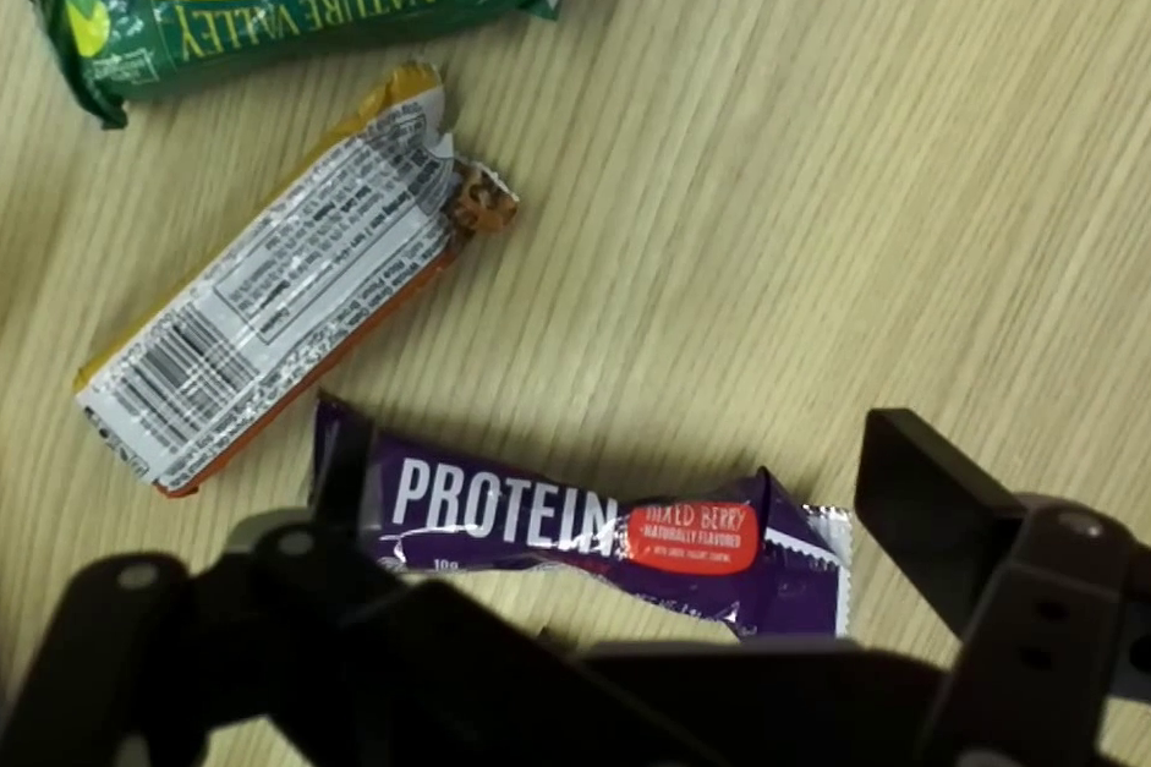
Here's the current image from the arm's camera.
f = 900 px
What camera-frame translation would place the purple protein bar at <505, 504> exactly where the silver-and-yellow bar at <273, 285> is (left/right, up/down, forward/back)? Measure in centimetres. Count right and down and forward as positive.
[-5.6, -5.4, -1.0]
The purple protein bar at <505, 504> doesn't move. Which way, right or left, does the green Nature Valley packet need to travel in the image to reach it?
right
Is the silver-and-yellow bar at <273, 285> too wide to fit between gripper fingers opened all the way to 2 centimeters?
Yes.
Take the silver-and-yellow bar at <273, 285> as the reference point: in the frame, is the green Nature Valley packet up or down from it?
up
